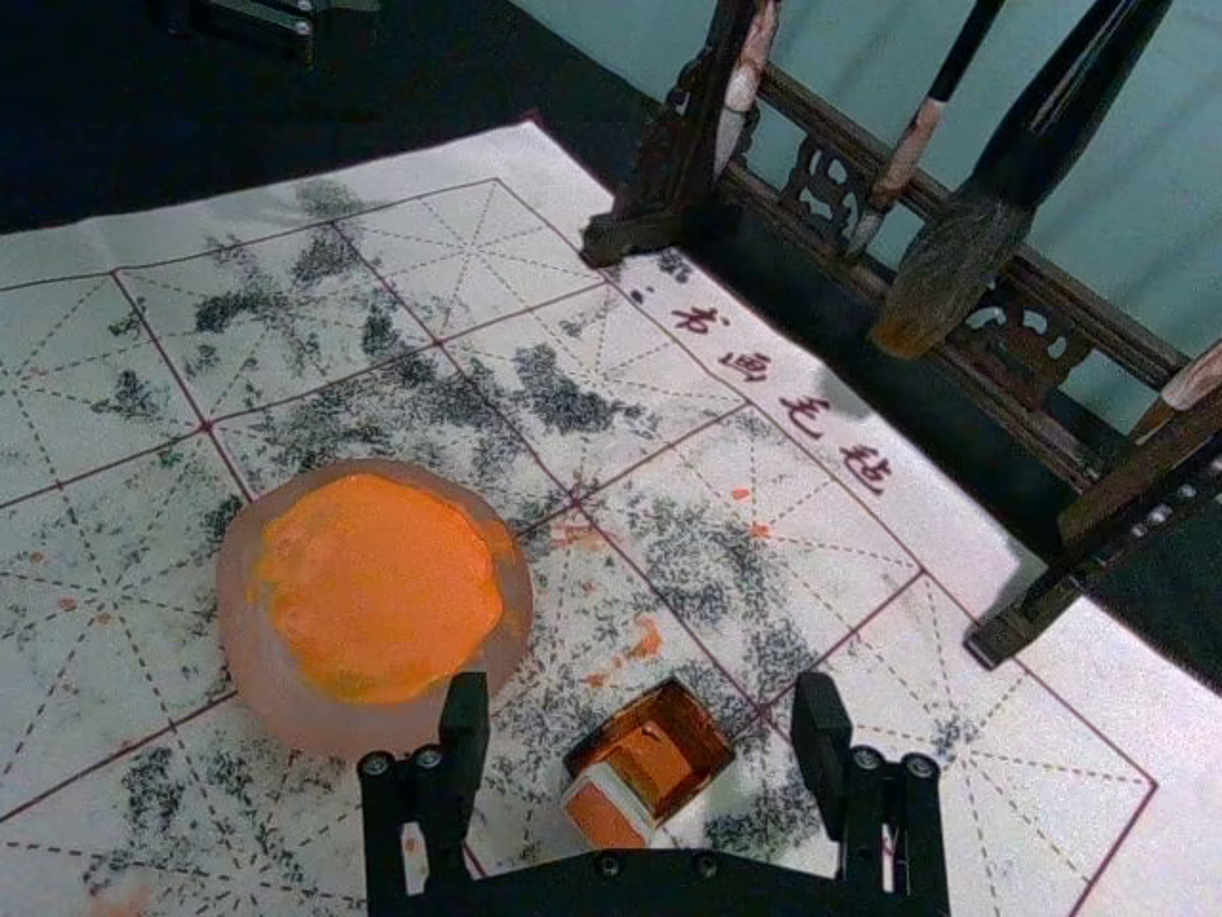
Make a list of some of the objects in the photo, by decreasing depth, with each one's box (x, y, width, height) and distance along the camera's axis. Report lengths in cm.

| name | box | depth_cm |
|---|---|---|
| calligraphy brush | [714, 0, 67, 178] | 31.4 |
| white calligraphy felt mat | [0, 124, 1222, 793] | 29.9 |
| wooden brush stand | [582, 0, 640, 667] | 27.7 |
| calligraphy brush | [846, 0, 158, 260] | 26.7 |
| calligraphy brush | [871, 0, 299, 359] | 24.9 |
| round orange paint dish | [218, 458, 313, 299] | 22.9 |
| calligraphy brush | [1130, 340, 92, 103] | 21.9 |

